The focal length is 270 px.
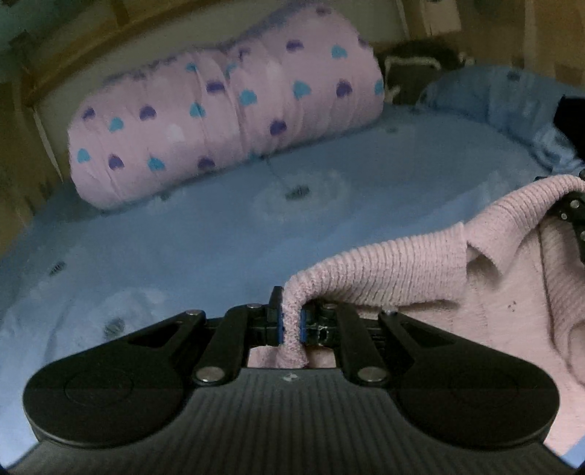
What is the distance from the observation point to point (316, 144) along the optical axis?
664 mm

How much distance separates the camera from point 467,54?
0.736 metres

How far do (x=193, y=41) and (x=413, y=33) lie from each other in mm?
1007

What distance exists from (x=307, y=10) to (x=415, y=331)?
804 millimetres

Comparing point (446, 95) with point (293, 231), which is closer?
point (293, 231)

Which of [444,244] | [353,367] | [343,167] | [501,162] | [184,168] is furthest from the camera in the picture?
[184,168]

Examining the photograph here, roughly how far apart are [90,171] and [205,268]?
1.547ft

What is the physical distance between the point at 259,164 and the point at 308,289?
0.554m

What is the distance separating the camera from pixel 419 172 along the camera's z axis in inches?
16.67

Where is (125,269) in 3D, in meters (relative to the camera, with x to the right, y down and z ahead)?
(-0.280, 0.067, 0.394)

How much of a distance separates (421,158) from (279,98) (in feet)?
1.067

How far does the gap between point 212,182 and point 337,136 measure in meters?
0.336

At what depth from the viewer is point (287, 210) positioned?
1.423 ft

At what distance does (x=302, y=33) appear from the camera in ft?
1.773

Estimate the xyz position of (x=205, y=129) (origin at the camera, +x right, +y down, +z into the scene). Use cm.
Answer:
(-19.2, -22.2, 55.5)

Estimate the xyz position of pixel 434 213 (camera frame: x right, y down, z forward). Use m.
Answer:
(0.184, -0.022, 0.320)

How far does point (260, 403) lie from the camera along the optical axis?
0.168 ft

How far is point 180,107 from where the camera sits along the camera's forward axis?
1.746ft

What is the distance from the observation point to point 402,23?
38.02 inches

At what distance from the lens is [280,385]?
58mm

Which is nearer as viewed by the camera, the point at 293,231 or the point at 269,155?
the point at 293,231

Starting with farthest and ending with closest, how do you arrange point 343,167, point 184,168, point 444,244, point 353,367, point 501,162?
point 184,168, point 343,167, point 501,162, point 444,244, point 353,367
